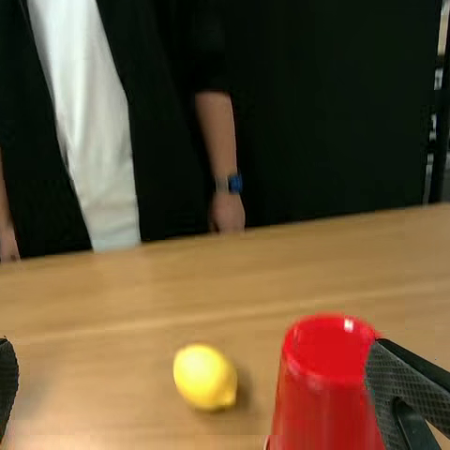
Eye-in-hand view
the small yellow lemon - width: 56 millimetres
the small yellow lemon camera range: 309 millimetres
